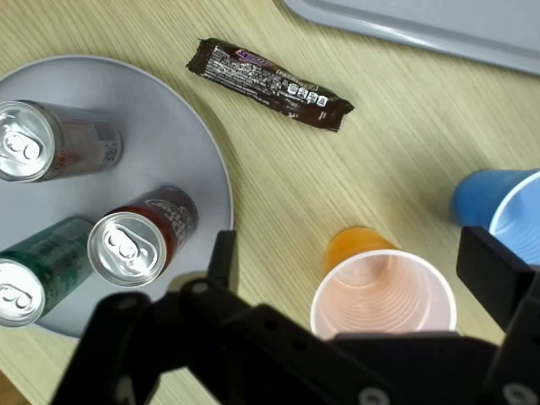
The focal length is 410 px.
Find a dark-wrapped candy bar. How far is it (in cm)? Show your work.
Pixel: (270, 84)
Opposite edges: (196, 50), (343, 118)
Size in the image = √((343 - 196)² + (118 - 50)²) = 162 px
Actual size ≈ 13.1 cm
Depth = focal length × actual size / size in the image = 410 × 13.1 / 162 = 33.2 cm
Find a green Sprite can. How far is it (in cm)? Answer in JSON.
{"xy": [57, 253], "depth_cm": 31.2}
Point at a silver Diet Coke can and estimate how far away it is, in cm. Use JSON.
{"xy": [85, 141], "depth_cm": 30.5}
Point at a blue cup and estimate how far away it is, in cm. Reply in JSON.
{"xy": [487, 192], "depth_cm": 29.4}
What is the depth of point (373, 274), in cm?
37.7
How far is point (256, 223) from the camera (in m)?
0.38
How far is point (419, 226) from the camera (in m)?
0.37
